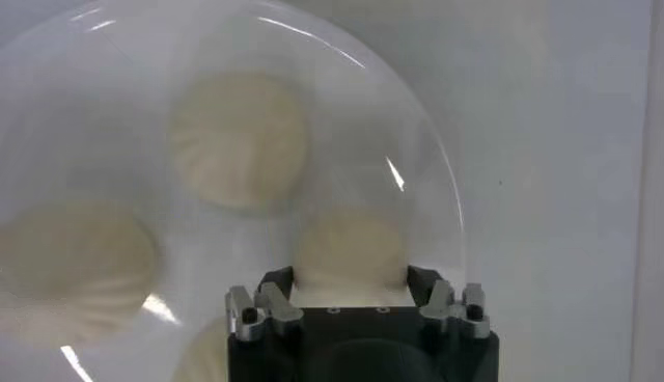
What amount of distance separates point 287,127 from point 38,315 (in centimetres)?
19.9

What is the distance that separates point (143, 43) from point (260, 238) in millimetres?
137

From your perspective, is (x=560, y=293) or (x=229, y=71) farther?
(x=560, y=293)

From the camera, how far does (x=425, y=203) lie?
0.770 ft

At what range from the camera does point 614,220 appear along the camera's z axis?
296mm

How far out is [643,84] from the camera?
0.961 ft

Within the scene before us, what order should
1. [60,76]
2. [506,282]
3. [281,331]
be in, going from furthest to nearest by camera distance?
[506,282] > [60,76] > [281,331]

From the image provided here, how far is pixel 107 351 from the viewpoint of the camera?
0.23 meters

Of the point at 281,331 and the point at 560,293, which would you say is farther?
the point at 560,293

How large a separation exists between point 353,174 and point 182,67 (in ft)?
0.40

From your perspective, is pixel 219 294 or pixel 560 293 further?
pixel 560 293

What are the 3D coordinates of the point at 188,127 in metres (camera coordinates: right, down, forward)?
(-0.087, -0.042, 0.203)

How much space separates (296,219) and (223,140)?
72mm

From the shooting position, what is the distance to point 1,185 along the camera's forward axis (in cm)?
21.1

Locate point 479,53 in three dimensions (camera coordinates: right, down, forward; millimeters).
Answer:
(110, -108, 256)

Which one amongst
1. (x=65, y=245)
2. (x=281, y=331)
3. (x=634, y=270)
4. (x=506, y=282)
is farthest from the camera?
(x=634, y=270)

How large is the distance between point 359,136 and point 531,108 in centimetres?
15.0

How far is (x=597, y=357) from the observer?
303 millimetres

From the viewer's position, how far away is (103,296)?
0.729 ft

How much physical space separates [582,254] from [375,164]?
0.685 feet

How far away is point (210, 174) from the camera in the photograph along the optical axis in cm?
22.1

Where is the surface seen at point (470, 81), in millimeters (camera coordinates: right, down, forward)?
(102, -87, 256)

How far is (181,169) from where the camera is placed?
0.22 metres
